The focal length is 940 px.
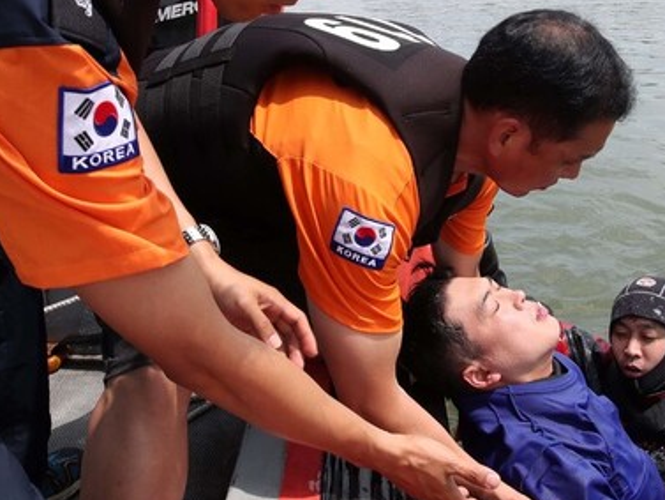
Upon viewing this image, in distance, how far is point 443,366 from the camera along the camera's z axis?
7.70 ft

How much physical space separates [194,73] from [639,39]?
11718mm

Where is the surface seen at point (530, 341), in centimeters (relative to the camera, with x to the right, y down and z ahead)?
(49, 23, 228)

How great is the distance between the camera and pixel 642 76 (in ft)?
32.1

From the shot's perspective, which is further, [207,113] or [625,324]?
[625,324]

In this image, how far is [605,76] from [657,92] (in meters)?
7.52

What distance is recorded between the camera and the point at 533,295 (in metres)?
4.56

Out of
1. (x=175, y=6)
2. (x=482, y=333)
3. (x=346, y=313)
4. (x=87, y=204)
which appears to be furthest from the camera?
(x=175, y=6)

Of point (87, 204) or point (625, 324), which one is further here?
point (625, 324)

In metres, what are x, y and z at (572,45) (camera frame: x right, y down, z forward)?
(0.52, -0.44, 1.95)

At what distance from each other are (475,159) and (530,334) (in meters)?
0.47

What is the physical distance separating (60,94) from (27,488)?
0.65 m

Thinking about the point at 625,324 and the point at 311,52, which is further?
the point at 625,324

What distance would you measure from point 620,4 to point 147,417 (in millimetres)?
17481

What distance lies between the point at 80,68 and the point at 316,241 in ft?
2.54

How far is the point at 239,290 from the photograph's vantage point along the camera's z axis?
6.01 feet

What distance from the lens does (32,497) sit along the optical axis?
1.44 m

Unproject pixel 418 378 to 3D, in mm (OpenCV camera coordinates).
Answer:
(231, 336, 2458)

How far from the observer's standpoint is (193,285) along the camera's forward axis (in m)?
1.27

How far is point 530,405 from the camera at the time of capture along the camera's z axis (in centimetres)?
220

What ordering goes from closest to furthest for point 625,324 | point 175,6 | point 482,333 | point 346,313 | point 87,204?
point 87,204 → point 346,313 → point 482,333 → point 625,324 → point 175,6

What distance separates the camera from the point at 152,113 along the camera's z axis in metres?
2.23

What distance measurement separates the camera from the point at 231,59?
206cm
